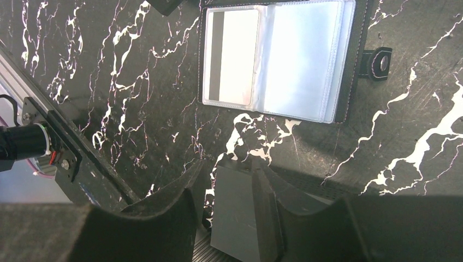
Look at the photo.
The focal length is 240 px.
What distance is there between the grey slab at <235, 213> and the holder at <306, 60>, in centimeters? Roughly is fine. I get 16 cm.
